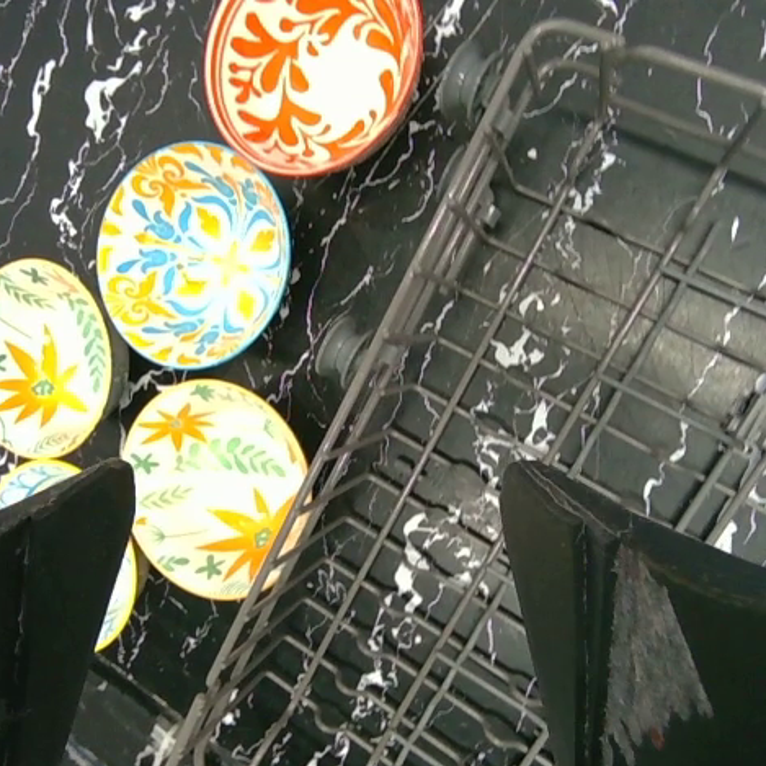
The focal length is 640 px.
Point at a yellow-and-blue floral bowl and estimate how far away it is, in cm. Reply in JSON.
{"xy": [193, 244], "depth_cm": 39.1}
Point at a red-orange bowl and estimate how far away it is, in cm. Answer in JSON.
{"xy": [309, 77], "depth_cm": 35.2}
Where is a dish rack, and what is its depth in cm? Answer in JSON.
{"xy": [588, 322], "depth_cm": 32.3}
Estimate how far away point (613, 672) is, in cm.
9.2
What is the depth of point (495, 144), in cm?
26.2
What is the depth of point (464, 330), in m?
0.347
